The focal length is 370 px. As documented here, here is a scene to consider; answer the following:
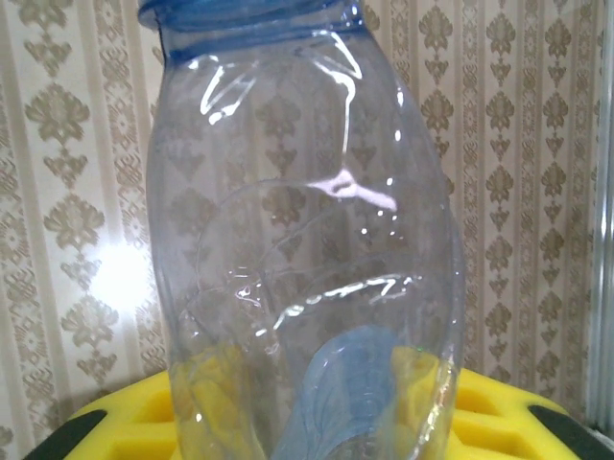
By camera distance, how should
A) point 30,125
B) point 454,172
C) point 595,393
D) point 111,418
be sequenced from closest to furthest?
1. point 111,418
2. point 30,125
3. point 454,172
4. point 595,393

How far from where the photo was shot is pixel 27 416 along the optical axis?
0.487 meters

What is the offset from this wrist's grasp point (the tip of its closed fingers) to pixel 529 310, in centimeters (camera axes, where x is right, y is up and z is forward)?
(45.2, -13.1, 67.5)

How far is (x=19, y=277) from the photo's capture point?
46.6 cm

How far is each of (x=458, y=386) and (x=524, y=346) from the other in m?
0.846

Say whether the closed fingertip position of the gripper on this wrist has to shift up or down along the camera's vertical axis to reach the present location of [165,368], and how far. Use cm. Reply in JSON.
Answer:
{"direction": "down", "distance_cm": 16.6}

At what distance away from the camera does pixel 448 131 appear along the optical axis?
2.140ft

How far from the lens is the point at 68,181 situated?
1.546 ft

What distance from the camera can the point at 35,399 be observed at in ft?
1.601

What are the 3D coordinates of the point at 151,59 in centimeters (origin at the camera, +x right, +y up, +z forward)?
(-20.8, 22.4, 48.5)

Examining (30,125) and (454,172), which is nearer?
(30,125)

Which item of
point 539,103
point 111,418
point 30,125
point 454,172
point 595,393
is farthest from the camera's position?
point 595,393

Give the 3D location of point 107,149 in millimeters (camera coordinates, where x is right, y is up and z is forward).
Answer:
(-263, 105, 482)

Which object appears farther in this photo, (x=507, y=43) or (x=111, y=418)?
(x=507, y=43)

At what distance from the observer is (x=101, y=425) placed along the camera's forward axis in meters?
0.061

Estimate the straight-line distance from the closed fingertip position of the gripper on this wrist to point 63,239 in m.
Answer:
0.500

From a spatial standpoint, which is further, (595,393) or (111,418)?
(595,393)

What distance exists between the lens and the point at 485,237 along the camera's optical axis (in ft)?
2.321

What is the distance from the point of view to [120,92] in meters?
0.478

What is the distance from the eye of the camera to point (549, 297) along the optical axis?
2.572 ft

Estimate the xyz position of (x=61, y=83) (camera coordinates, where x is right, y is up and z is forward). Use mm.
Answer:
(-306, 181, 456)

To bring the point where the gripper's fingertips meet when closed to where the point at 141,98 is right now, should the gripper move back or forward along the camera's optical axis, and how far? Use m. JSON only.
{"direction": "forward", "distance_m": 0.394}

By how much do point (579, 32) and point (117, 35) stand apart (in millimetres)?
827

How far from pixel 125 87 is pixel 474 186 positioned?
1.930 feet

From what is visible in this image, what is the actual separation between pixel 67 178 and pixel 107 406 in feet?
1.618

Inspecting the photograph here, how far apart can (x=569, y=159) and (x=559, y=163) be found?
28mm

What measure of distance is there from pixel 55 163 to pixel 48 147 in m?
0.021
